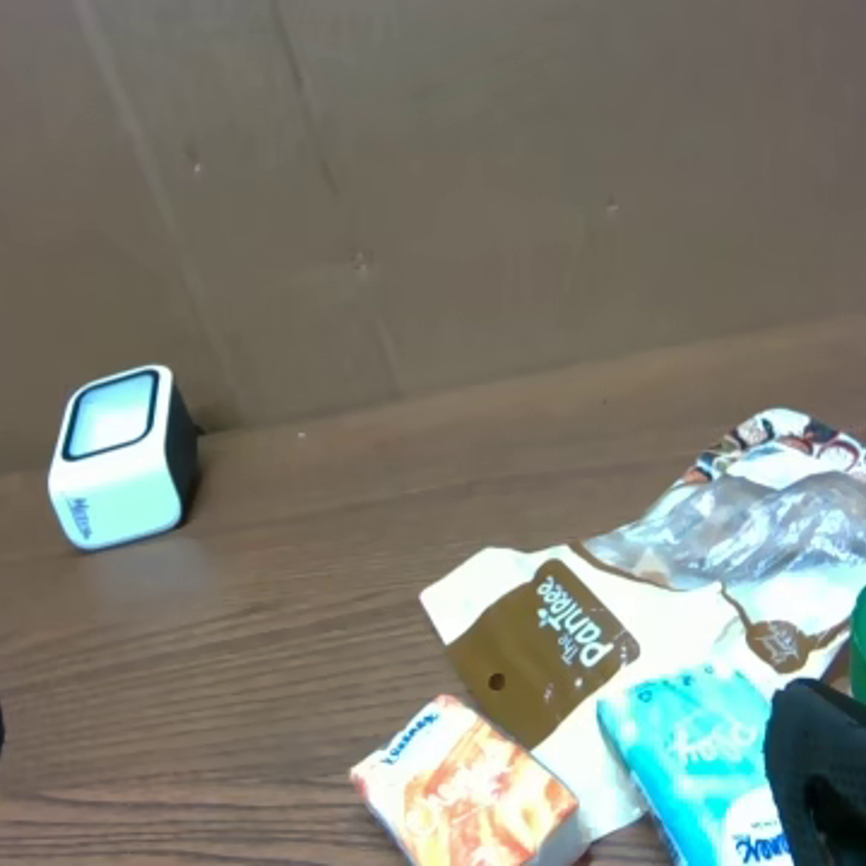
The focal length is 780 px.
How long is a straight line from the fingertips to the green-and-blue plastic packet? Measure in cm. 19.2
